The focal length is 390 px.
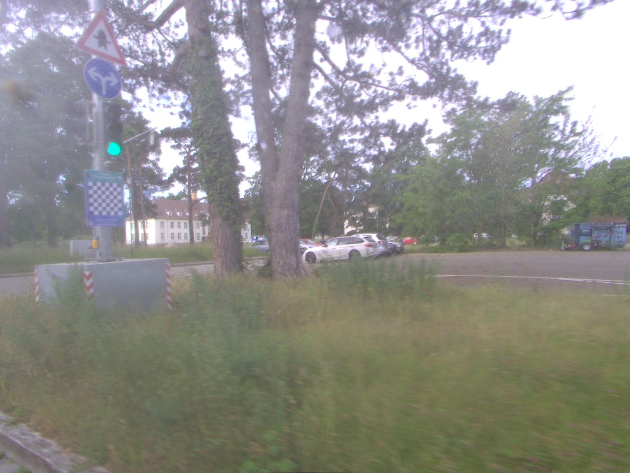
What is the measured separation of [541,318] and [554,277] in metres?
6.42

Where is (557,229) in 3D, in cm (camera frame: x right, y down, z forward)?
(1535, -41, 2492)

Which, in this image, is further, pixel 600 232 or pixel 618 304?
pixel 600 232

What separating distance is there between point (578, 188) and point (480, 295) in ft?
81.4

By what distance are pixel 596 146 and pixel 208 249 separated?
26719 millimetres

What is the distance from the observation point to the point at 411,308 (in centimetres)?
563

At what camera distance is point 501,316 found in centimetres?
529

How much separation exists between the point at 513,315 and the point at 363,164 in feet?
34.4

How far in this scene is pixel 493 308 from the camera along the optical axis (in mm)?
5144

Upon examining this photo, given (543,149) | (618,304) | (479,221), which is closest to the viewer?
(618,304)

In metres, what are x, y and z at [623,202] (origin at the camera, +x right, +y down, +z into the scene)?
(47.23, -5.00, 60.72)

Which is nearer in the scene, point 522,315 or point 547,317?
point 547,317

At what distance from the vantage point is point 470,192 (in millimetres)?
25129

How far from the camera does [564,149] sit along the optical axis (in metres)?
24.8

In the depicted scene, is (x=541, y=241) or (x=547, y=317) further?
(x=541, y=241)

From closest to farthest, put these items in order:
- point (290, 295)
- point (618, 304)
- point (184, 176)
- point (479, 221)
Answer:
point (618, 304) → point (290, 295) → point (479, 221) → point (184, 176)

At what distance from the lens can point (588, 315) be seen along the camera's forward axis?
483 centimetres

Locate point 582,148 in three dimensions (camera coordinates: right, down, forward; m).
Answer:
(16.70, -5.27, 24.76)

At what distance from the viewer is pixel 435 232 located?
2840 cm

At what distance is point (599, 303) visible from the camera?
5.61 m

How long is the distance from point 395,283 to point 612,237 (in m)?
25.9

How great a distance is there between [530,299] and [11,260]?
25.0 meters

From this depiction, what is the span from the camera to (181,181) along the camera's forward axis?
4164 cm
